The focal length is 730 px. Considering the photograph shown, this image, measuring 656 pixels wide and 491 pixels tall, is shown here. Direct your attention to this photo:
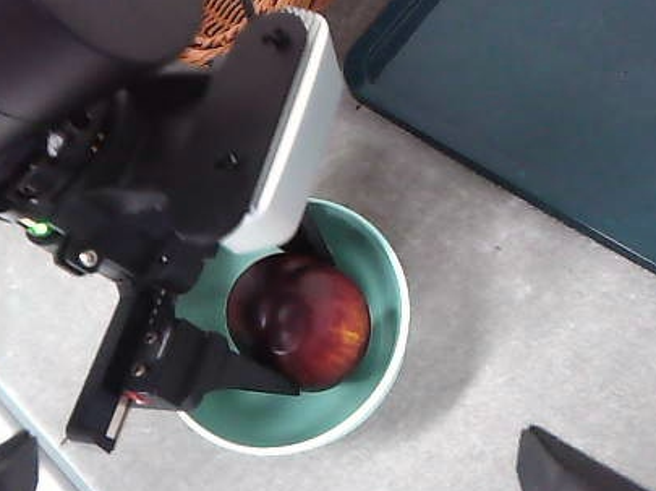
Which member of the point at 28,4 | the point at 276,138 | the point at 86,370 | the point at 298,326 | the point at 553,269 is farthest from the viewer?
the point at 86,370

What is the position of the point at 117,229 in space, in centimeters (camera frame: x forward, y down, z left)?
(23.0, -0.5, 6.7)

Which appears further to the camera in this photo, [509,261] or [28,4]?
[509,261]

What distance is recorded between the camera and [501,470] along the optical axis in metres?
0.325

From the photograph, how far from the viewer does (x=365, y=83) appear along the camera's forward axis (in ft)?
1.397

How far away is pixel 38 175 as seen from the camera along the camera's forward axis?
0.666 ft

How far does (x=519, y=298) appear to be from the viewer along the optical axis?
1.163 feet

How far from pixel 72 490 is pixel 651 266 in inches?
12.15

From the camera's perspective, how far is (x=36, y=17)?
14.7 centimetres

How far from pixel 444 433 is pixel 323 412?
0.059 metres

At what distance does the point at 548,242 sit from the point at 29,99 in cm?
26.5

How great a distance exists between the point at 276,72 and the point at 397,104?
0.689 ft

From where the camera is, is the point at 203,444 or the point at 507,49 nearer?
the point at 203,444

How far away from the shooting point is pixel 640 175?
0.360m

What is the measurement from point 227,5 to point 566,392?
1.024 feet

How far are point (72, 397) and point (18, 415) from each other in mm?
39

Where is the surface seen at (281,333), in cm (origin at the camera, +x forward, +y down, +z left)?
(30.8, 3.7, 2.0)

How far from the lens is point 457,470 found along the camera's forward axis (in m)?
0.330

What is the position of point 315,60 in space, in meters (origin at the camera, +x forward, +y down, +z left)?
(0.212, -0.053, 0.004)

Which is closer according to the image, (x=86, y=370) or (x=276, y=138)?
(x=276, y=138)

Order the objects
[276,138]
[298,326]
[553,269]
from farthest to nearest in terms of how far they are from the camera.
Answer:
[553,269] > [298,326] > [276,138]

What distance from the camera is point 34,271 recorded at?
44.0 centimetres

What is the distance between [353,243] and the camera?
33.5 cm
